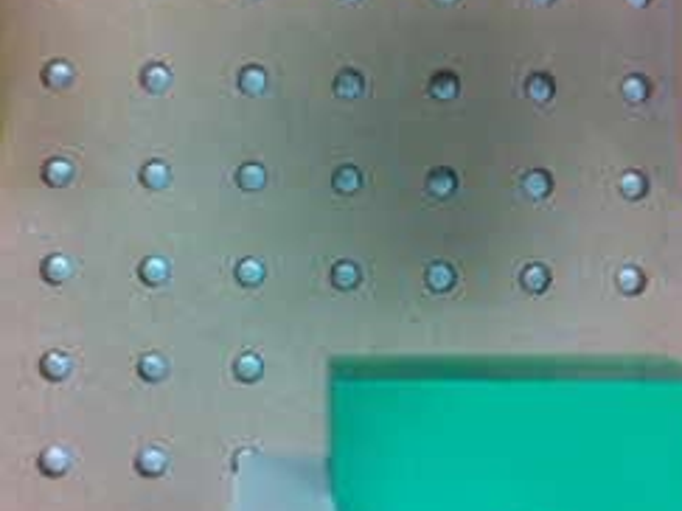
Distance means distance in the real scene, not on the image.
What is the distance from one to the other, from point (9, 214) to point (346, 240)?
8.5cm

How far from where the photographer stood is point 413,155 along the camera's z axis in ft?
0.725

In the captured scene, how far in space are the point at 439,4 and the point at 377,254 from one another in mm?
65

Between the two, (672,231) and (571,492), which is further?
(672,231)

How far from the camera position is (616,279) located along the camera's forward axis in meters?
0.225

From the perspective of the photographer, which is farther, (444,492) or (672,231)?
(672,231)

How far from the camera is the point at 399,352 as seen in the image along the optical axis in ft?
0.729

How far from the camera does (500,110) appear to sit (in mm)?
222

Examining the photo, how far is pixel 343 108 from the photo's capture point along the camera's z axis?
0.721 ft

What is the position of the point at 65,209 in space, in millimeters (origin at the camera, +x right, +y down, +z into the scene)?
(-70, -12, 216)

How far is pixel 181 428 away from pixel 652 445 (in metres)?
0.130

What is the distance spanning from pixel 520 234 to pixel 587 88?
0.134 ft

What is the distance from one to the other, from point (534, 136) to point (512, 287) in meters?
0.039

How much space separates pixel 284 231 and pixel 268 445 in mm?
55

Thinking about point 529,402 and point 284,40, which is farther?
point 284,40

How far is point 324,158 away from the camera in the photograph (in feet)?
0.721

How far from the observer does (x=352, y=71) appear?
0.220 meters

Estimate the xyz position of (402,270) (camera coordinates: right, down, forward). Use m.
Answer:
(0.016, 0.004, 0.222)

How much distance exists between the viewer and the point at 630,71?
0.736 feet

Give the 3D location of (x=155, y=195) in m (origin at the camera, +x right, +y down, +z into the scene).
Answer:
(-0.047, -0.015, 0.217)

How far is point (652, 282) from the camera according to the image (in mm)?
226
